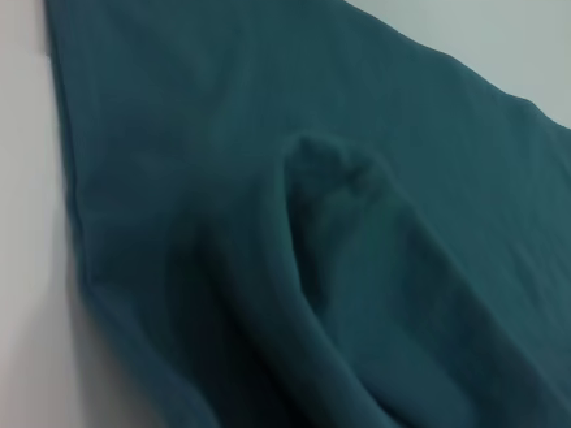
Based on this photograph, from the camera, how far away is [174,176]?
0.309 meters

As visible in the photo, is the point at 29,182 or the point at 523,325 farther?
the point at 523,325

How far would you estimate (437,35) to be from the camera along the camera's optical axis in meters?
0.609

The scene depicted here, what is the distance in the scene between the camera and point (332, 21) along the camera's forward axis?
0.492 metres

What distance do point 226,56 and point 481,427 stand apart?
0.207 metres

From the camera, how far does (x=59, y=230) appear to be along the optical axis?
26.1 centimetres

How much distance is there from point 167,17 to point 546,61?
19.86 inches

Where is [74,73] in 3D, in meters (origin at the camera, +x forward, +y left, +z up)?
(0.308, 0.081, 0.054)

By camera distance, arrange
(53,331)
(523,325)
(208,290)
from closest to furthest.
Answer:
(53,331) → (208,290) → (523,325)

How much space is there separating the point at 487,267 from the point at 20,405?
27.9 cm

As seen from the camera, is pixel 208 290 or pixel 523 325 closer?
pixel 208 290

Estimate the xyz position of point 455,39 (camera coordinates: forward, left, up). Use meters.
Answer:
(0.630, -0.136, 0.140)

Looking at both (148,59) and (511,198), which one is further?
(511,198)

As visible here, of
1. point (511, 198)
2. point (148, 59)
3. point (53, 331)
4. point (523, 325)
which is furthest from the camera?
point (511, 198)

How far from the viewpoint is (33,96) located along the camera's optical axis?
0.953 feet

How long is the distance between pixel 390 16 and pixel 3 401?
1.414 feet

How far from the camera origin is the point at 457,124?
524 mm

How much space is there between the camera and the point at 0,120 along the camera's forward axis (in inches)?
10.80

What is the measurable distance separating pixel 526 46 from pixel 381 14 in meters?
0.253

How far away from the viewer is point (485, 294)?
410 mm

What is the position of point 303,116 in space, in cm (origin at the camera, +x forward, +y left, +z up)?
(40.2, -0.9, 5.0)

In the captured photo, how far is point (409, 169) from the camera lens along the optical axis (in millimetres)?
442

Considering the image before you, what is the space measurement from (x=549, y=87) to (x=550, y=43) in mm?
121
